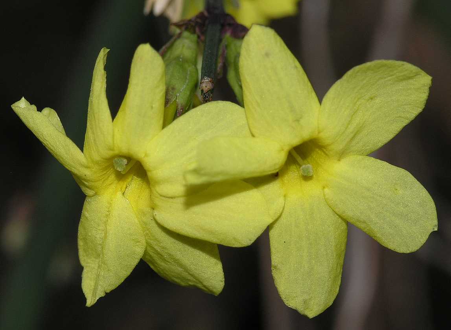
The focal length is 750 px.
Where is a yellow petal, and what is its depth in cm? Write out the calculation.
Location: (307, 248)
Endpoints: (295, 165), (311, 317)
Span in the image = √((311 - 295)² + (317 - 165)²) = 153 px
Real span ≈ 1.3 cm
Distance from the camera = focal length × real span / span in the image = 750 × 1.3 / 153 = 6.4 cm
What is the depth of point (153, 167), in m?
0.062
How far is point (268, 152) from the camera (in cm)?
6.1
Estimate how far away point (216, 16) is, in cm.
7.4
